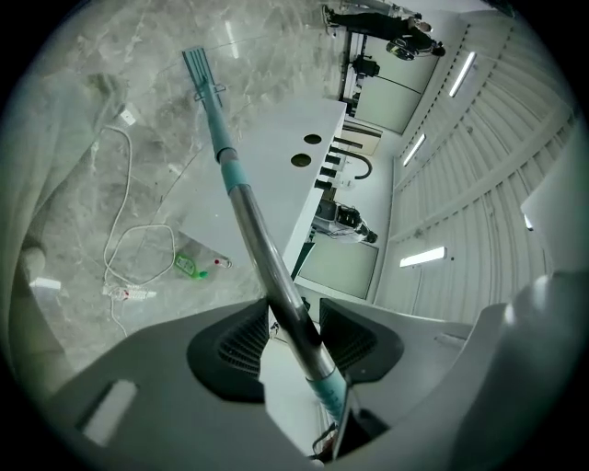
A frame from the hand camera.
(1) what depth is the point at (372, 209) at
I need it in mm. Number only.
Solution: 4109
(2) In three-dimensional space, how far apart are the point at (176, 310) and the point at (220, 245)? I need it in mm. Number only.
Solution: 672
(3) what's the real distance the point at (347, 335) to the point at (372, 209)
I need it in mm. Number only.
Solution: 4849
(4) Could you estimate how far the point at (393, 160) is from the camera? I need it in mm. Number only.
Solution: 4639
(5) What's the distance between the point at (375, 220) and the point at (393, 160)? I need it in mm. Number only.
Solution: 3118
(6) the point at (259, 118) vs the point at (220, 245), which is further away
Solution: point at (259, 118)
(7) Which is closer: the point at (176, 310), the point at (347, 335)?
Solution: point at (347, 335)
